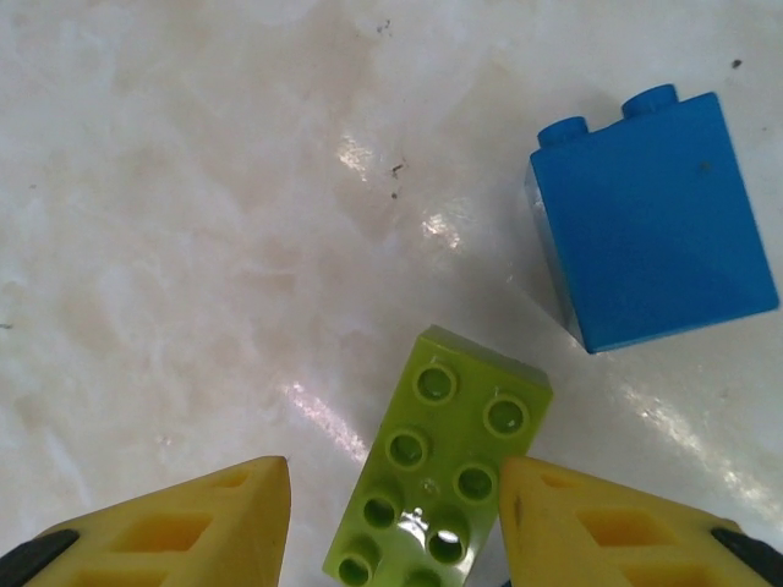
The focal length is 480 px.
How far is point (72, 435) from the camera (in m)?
0.15
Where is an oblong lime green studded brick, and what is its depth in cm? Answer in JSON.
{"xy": [434, 477], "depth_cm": 10.7}
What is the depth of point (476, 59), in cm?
11.8
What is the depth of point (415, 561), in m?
0.11
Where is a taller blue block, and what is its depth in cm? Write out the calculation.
Location: (649, 220)
Edge pixels: (615, 124), (679, 332)
Size in the image = sqrt((679 - 615)^2 + (332 - 124)^2) = 218 px
True size: about 3.8 cm
Distance = focal length * true size / size in the image = 480 * 3.8 / 218 = 8.4 cm
